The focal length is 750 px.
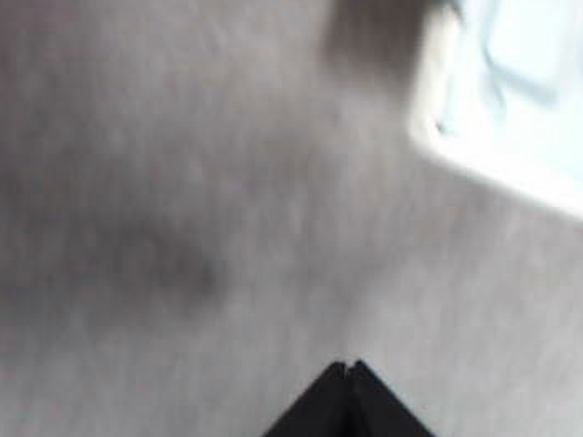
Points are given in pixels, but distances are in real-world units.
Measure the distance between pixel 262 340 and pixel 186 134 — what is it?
1.68 inches

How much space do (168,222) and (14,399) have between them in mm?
39

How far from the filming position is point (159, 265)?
13.9 cm

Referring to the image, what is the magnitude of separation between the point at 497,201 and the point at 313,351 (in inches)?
2.32

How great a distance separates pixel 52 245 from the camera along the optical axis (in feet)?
0.43

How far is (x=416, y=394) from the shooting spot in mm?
167

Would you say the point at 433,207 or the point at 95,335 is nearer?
the point at 95,335

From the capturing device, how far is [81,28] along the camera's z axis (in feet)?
0.43

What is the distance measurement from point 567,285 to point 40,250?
0.419ft

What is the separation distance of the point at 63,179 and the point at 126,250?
1.6 cm

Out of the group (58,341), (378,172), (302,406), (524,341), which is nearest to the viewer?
(302,406)

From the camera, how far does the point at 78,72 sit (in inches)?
5.21

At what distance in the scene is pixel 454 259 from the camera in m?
0.17

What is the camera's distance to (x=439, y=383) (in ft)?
0.56

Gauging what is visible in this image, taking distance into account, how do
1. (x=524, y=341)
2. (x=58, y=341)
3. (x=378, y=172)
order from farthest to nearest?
1. (x=524, y=341)
2. (x=378, y=172)
3. (x=58, y=341)

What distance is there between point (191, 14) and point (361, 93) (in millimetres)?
39

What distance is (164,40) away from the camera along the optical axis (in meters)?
0.14

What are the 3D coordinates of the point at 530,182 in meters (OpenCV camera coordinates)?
(0.040, -0.006, 0.122)

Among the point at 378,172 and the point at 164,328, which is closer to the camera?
the point at 164,328

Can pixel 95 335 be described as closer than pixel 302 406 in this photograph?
No

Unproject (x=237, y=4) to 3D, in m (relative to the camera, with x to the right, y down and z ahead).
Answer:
(-0.010, -0.041, 0.145)

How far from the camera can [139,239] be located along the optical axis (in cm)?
13.7

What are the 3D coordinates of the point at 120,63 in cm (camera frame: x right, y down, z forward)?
(-3.0, -2.7, 13.5)
